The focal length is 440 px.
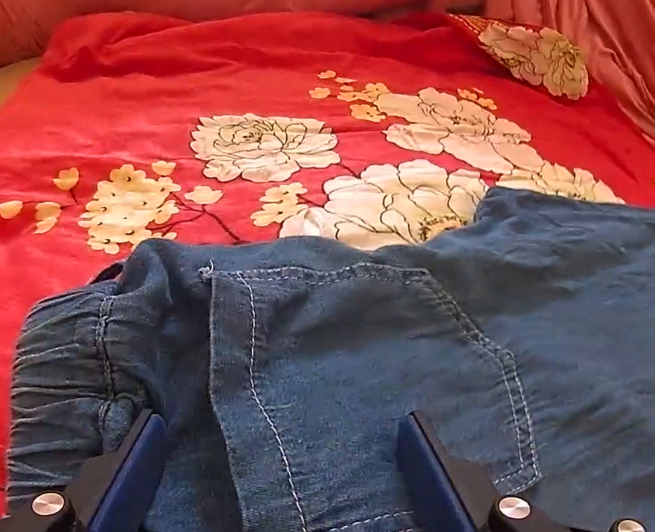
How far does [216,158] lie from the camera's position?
296mm

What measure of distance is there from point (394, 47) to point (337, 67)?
102mm

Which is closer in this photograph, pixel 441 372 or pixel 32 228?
pixel 441 372

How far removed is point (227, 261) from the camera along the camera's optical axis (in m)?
0.151

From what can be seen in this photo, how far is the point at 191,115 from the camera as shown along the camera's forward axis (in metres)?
0.342

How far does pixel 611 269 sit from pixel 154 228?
0.904 feet

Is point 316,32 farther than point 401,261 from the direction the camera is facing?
Yes

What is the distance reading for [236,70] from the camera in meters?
0.440

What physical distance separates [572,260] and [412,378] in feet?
0.478

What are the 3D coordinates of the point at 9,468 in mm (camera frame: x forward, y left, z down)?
(84, 84, 53)

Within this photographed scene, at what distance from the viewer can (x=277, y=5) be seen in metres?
0.496

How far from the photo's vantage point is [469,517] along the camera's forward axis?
0.225 ft

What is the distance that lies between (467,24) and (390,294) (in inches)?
20.87

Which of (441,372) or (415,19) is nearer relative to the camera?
(441,372)

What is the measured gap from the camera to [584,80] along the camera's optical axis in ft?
1.613

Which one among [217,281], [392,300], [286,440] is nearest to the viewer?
[286,440]

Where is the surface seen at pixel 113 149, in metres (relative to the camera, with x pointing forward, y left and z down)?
(0.284, 0.153, -0.090)

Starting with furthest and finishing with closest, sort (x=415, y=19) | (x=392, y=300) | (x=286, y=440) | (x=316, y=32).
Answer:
1. (x=415, y=19)
2. (x=316, y=32)
3. (x=392, y=300)
4. (x=286, y=440)

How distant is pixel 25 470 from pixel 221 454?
55 mm

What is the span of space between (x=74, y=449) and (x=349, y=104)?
1.207ft

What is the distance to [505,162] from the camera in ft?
1.131

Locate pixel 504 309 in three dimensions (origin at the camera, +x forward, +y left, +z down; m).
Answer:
(0.185, -0.080, 0.018)

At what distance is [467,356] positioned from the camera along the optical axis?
0.160 metres
